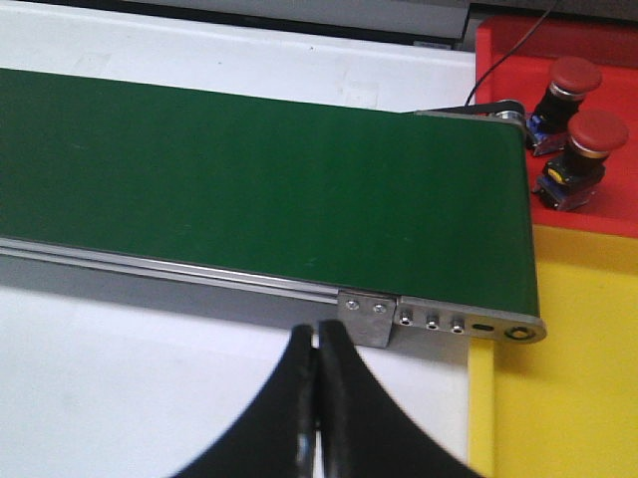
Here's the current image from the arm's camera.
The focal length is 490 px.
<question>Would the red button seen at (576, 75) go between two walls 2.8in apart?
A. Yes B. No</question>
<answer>A. Yes</answer>
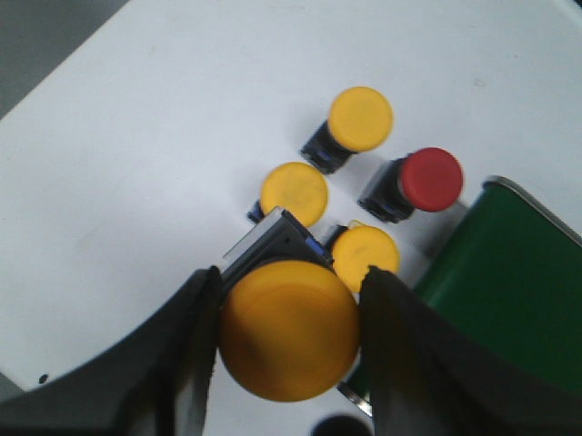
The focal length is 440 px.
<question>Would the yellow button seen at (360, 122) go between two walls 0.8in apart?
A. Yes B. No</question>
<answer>B. No</answer>
